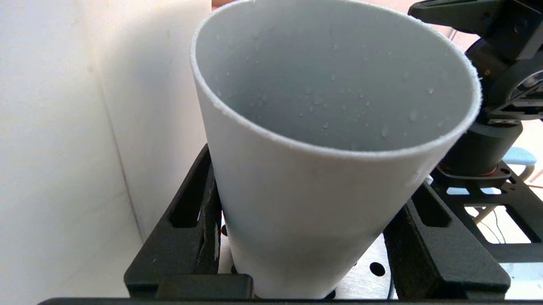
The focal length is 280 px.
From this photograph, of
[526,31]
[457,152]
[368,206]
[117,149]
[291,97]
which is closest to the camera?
[368,206]

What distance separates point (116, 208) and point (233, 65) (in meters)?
0.061

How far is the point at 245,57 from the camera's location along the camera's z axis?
97 millimetres

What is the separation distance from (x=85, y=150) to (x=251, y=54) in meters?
0.060

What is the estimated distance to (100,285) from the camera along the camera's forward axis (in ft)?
0.330

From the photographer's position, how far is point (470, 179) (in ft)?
1.149

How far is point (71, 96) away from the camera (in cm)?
6.4

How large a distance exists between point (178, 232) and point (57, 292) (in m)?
0.050

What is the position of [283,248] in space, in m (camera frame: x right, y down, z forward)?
(0.003, 0.026, 0.078)

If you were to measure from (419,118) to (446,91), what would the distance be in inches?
0.46

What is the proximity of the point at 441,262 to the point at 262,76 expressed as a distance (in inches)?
3.30

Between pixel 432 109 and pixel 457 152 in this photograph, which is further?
pixel 457 152

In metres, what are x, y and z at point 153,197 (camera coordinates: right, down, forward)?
(-0.047, 0.016, 0.109)

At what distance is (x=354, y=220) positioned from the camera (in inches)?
2.53

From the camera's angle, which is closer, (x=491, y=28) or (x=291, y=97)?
(x=291, y=97)

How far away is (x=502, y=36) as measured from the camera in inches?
10.03

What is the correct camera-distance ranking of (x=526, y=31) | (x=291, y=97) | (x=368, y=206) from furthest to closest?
(x=526, y=31) → (x=291, y=97) → (x=368, y=206)

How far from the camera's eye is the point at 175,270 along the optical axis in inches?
2.67

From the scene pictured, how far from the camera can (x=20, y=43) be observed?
5.2 centimetres

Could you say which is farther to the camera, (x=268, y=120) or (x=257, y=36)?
(x=268, y=120)

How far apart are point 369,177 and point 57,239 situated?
0.276 ft

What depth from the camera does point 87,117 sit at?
0.069 metres

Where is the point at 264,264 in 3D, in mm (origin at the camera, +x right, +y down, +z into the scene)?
(-2, 36, 92)
